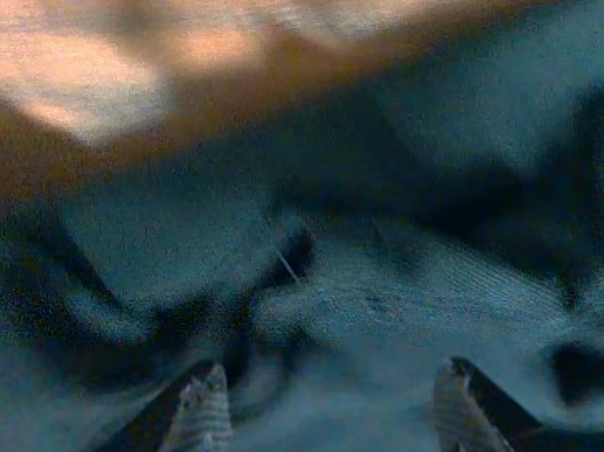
distance gripper fingertips→the fabric @ x=553, y=207? Tell me briefly.
The fabric @ x=553, y=207 lies roughly 7.0 cm from the fingertips.
